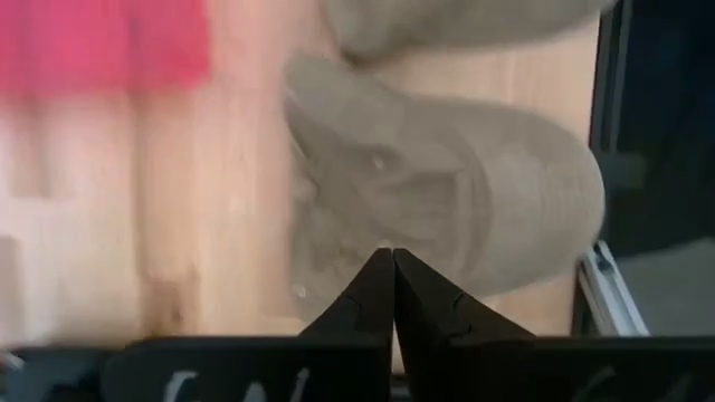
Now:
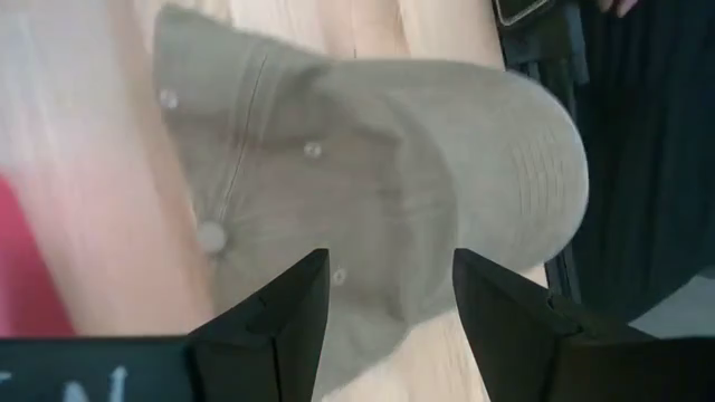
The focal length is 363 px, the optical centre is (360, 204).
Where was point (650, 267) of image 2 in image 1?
[697, 198]
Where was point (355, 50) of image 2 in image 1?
out of view
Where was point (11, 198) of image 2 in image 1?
out of view
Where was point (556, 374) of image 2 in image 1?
on the gripper
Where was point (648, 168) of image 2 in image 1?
out of view
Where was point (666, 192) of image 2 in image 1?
out of view
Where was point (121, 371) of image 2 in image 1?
on the gripper
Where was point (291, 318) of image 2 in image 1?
on the gripper
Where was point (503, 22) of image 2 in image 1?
out of view
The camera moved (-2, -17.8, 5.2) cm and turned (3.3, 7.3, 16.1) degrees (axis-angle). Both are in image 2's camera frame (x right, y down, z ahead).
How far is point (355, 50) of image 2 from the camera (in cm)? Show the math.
Match in image 1: out of view, so can't triangulate
Depth: about 22.1 cm
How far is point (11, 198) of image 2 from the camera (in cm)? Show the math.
Match in image 1: out of view, so can't triangulate
Depth: about 18.7 cm
